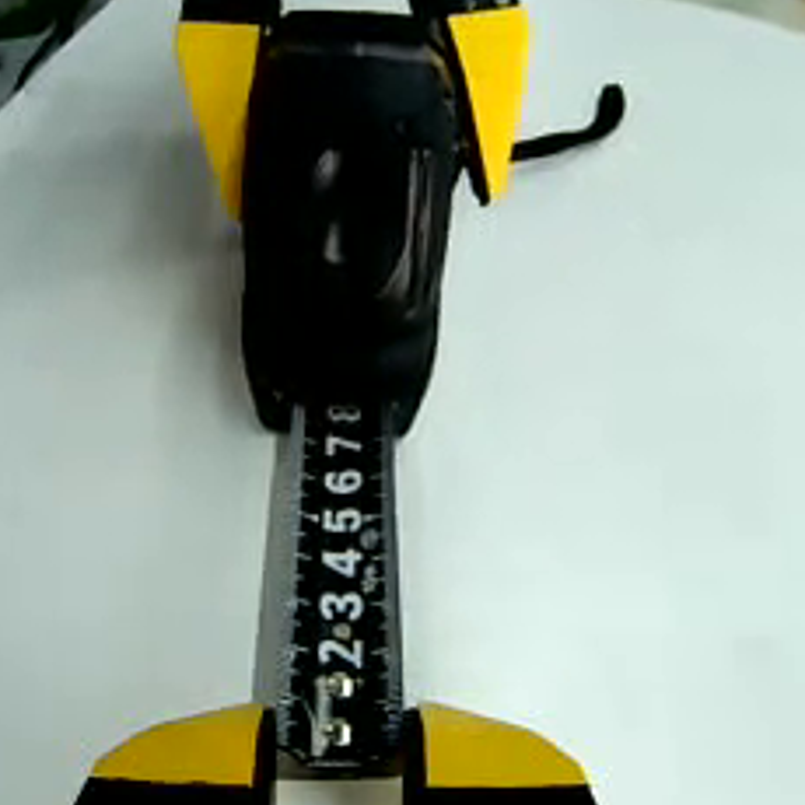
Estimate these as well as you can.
**Is the tape measure @ (344, 614) more than 10 mm wide, edge to edge? Reply YES or NO.**
YES

**camera to the tape measure @ (344, 614) distance pls
Use millimeters. No need to be exact.**
133 mm

